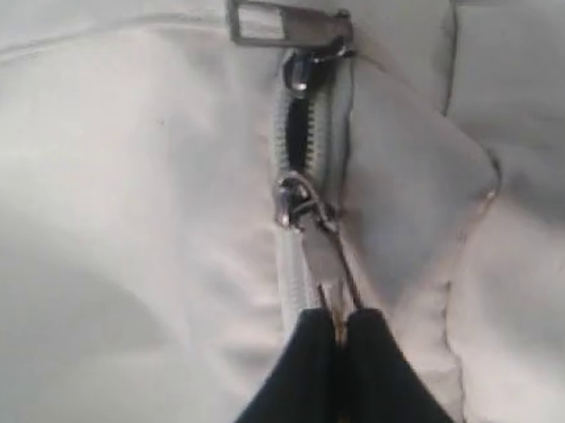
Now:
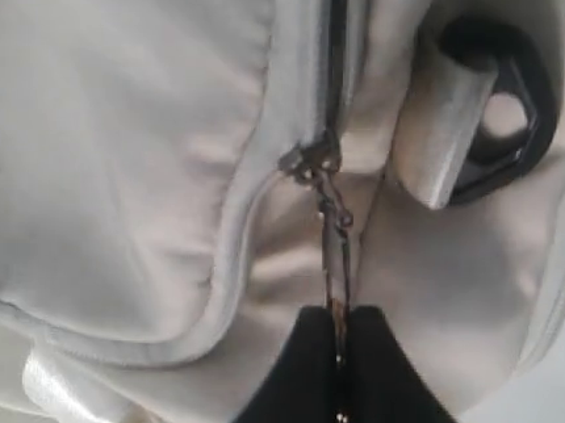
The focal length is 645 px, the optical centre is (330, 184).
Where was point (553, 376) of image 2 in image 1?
out of view
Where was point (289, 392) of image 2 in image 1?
on the gripper
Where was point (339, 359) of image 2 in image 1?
on the gripper
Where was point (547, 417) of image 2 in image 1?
out of view
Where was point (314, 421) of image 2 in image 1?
on the gripper
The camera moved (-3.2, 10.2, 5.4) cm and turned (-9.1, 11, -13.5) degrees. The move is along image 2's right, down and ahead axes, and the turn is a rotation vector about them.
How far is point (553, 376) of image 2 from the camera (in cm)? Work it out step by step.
Match in image 1: out of view, so can't triangulate
Depth ≈ 32.0 cm
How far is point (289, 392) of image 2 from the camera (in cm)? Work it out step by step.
Match in image 1: it moves with the camera, so can't triangulate
Depth ≈ 8.7 cm
